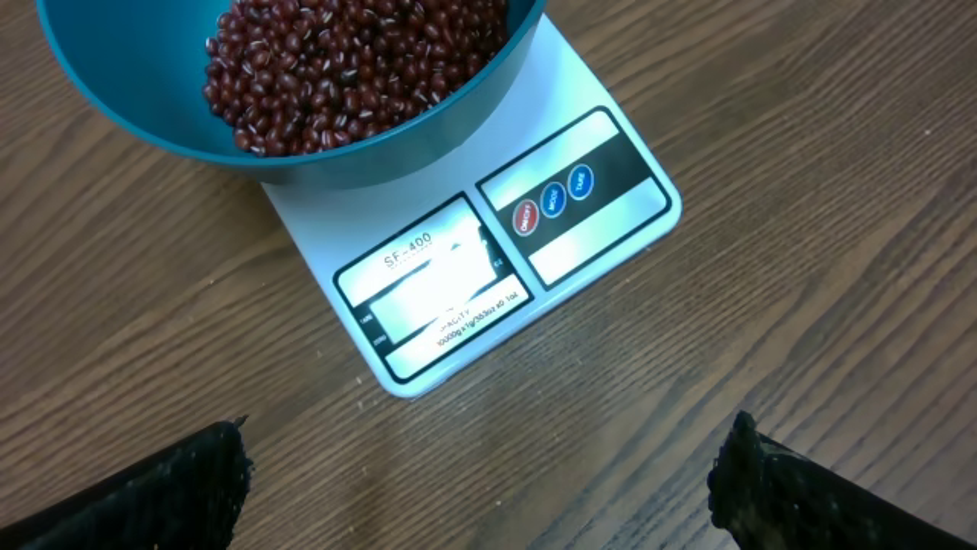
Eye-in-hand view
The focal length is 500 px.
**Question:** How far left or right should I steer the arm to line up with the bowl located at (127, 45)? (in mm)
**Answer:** left by 129 mm

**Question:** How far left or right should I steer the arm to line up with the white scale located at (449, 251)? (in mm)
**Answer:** left by 17 mm

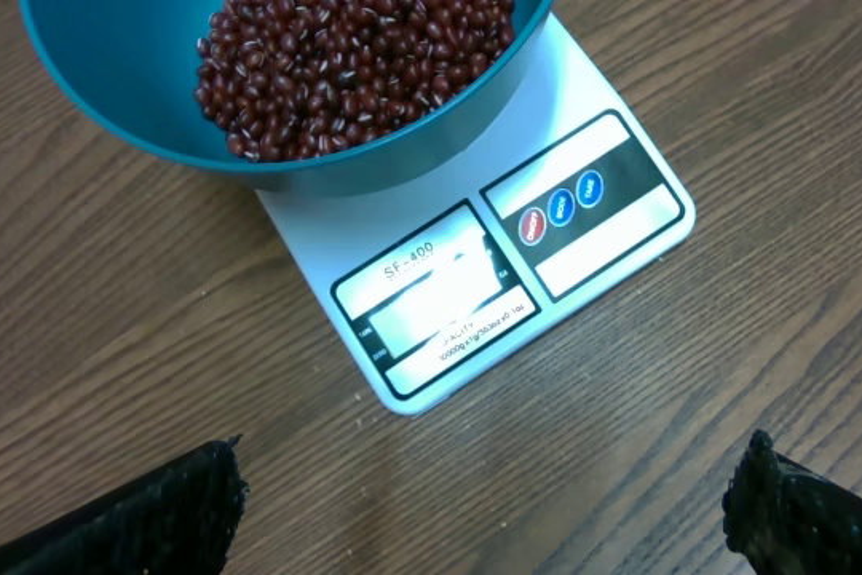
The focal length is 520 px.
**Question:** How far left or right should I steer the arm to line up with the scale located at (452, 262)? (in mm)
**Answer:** left by 17 mm

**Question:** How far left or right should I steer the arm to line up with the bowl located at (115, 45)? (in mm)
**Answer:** left by 129 mm

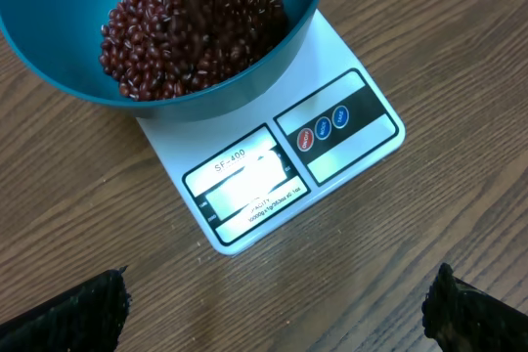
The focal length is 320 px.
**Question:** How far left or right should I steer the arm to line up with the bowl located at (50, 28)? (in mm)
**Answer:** left by 129 mm

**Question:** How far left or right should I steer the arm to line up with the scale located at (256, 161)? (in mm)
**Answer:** left by 17 mm

